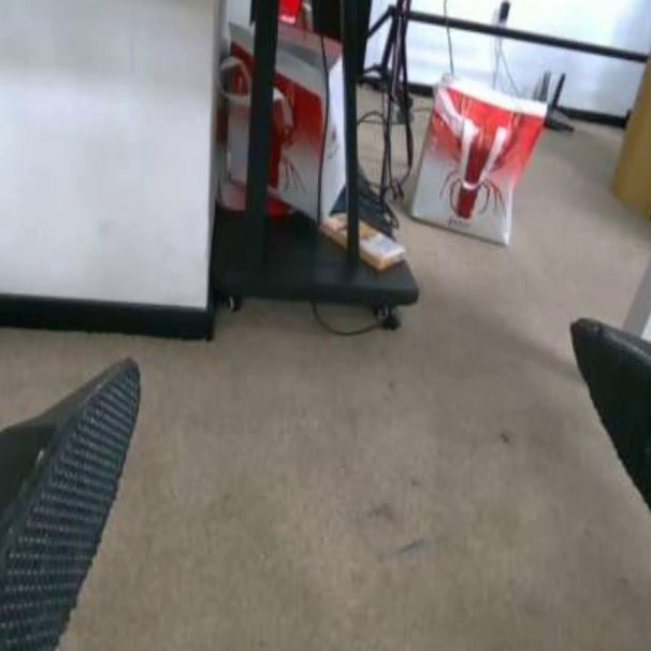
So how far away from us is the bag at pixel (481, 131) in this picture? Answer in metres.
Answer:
1.389
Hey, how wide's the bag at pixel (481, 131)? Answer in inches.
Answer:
10.4
